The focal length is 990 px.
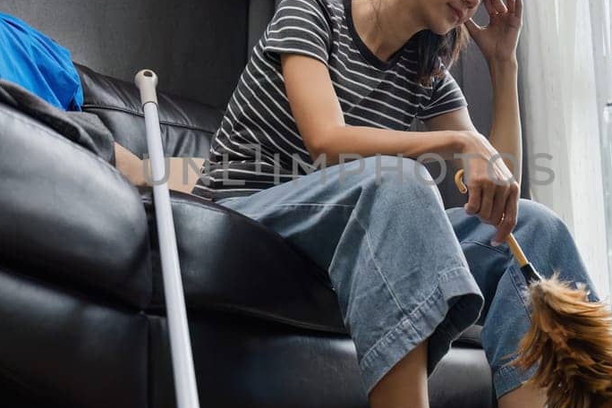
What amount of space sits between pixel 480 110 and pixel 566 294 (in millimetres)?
1431

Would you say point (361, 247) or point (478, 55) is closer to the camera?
point (361, 247)

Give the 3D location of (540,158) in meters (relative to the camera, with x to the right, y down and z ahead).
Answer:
(0.59, -0.11, 2.47)

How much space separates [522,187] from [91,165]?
5.39 ft

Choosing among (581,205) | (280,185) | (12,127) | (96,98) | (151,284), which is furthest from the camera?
(581,205)

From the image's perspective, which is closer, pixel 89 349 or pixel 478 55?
pixel 89 349

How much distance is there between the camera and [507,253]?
1442mm

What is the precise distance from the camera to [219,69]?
2976 millimetres

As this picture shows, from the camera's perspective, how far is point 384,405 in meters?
1.14

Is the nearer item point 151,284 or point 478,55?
point 151,284

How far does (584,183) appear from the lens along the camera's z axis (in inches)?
96.9

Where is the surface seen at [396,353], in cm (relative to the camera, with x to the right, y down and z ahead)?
(10, 17, 112)

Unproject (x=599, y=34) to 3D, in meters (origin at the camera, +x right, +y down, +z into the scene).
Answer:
(0.75, -0.43, 2.47)

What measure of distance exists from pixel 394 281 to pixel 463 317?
9 cm

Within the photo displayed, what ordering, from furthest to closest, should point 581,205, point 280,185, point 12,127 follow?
1. point 581,205
2. point 280,185
3. point 12,127

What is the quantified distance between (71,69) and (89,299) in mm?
1085

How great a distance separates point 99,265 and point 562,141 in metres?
1.73

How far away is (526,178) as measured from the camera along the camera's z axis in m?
2.46

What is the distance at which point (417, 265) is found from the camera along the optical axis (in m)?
1.15

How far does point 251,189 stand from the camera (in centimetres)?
156

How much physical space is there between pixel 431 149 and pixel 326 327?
278mm

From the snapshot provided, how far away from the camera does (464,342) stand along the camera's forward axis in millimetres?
1681

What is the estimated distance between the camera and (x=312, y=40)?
1489 mm
